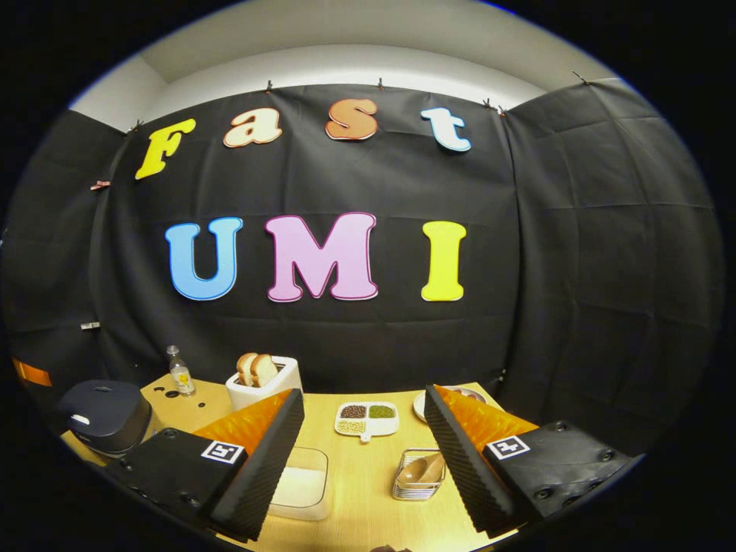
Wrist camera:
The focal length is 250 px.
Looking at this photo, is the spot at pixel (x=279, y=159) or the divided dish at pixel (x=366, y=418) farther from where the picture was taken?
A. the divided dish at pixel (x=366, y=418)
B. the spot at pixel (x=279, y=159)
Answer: B
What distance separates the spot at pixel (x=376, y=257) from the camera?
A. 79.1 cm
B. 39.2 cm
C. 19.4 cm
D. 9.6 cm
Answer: A
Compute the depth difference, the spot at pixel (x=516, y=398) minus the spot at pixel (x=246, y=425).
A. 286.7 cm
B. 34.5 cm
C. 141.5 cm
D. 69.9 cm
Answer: D
